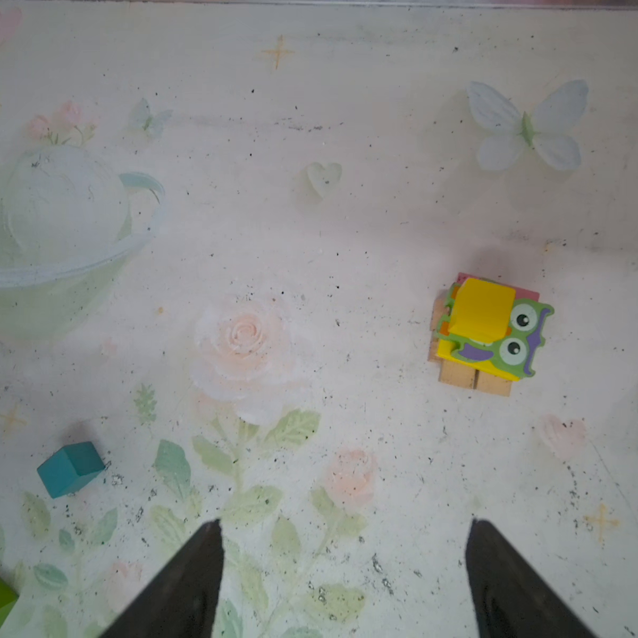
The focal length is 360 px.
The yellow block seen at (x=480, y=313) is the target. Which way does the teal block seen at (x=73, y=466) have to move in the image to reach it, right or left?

Right

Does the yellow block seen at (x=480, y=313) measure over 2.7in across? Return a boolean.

False

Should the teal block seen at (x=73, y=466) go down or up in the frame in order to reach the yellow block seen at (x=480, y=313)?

Up

